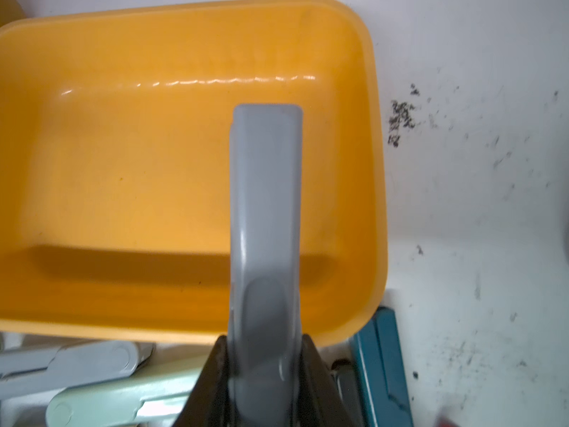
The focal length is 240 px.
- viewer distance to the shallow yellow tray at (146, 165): 24 cm
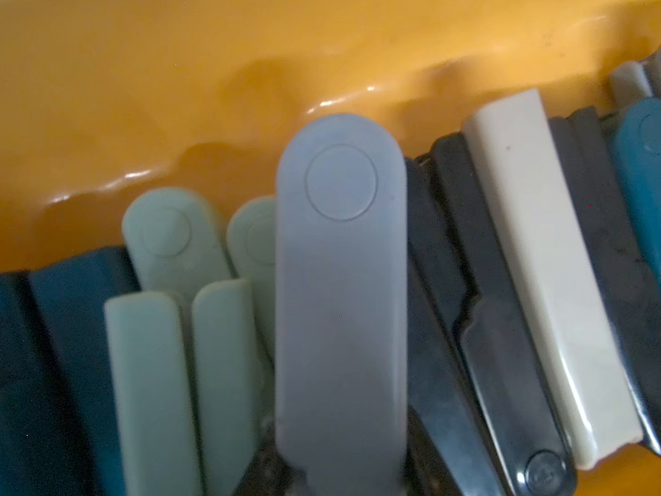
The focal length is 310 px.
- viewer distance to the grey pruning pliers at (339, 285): 7 cm
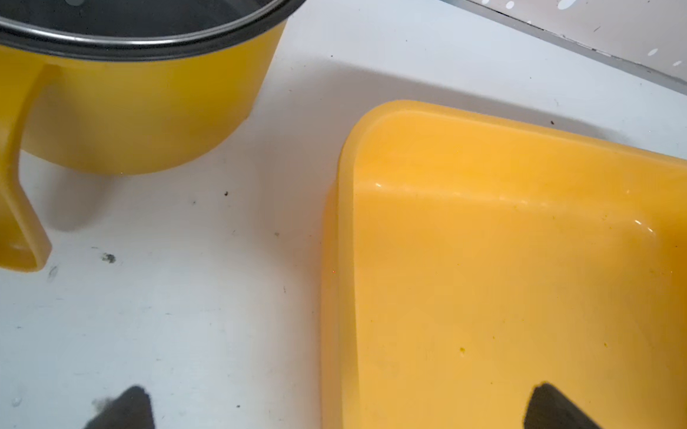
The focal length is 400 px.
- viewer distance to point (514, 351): 28 cm
